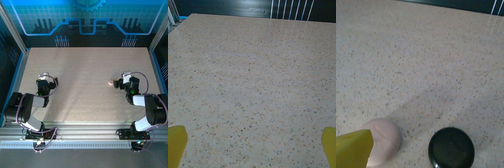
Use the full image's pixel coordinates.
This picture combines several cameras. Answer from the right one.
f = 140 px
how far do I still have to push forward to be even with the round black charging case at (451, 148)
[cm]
2.8

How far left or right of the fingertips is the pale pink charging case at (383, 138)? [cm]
5.9 left

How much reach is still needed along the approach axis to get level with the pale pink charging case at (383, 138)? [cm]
3.6

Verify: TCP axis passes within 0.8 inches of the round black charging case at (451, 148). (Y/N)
N.

